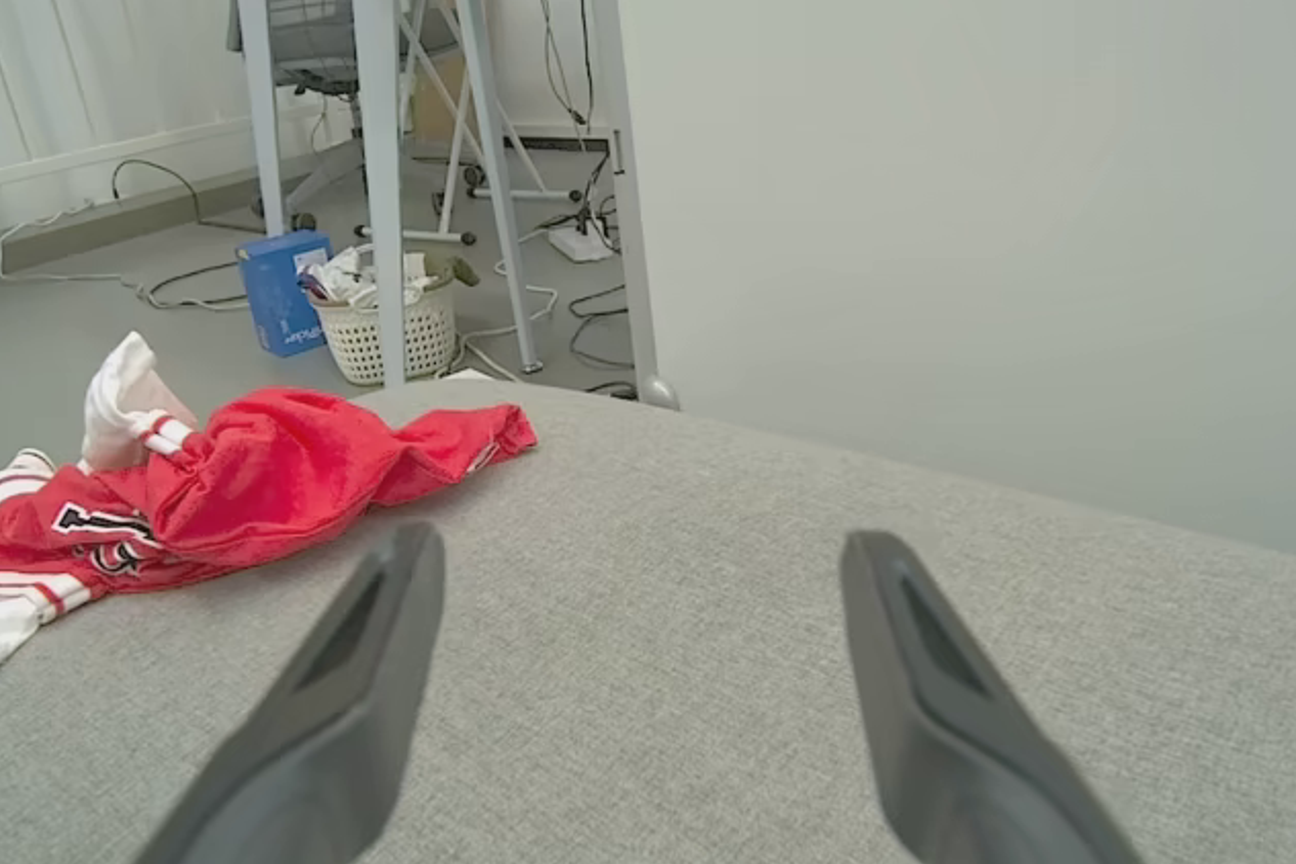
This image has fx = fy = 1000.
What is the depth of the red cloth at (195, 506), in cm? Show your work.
Real size ≈ 5.5 cm
Endpoints: (177, 442), (215, 574)
Apparent size = √((215 - 177)² + (574 - 442)²) = 137 px
Distance = focal length × real size / apparent size = 1000 × 5.5 / 137 = 40.1 cm
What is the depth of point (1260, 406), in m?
0.538
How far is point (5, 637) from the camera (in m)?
0.399
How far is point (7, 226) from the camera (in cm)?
268.1
